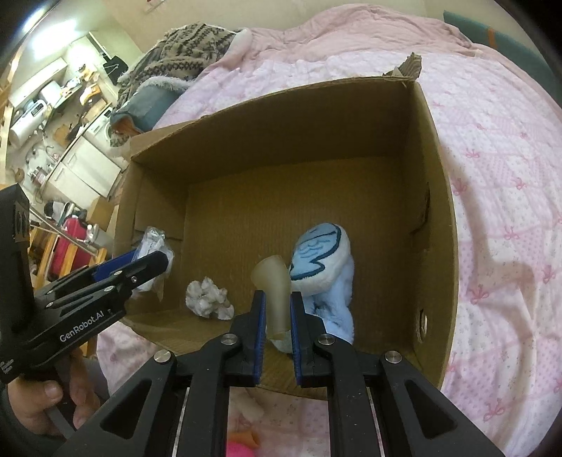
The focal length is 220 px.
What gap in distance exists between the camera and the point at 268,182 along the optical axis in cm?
23.3

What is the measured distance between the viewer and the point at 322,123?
149mm

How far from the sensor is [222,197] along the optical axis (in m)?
0.26

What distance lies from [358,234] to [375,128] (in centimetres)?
9.5

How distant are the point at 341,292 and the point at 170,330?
157mm

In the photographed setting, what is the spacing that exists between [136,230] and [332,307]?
8.69 inches

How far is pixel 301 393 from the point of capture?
9.6 cm

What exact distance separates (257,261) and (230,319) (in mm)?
71

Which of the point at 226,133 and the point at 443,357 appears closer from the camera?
the point at 443,357

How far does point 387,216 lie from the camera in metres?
0.18

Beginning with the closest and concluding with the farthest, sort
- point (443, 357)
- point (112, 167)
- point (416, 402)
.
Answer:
point (416, 402), point (443, 357), point (112, 167)

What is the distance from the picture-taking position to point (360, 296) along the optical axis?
178 mm

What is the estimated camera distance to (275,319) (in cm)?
13.1

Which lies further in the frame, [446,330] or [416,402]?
[446,330]

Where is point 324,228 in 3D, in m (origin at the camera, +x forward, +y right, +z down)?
(0.160, 0.034, -0.011)

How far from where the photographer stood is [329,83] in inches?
4.18

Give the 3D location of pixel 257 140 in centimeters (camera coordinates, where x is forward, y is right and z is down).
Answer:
(17.9, -1.9, -9.3)

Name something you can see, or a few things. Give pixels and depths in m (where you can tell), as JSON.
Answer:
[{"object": "cardboard box", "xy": [436, 246], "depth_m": 0.100}, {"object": "blue plush", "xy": [323, 267], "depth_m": 0.132}, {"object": "crumpled wad", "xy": [207, 299], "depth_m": 0.208}, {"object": "bed", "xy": [499, 197]}]
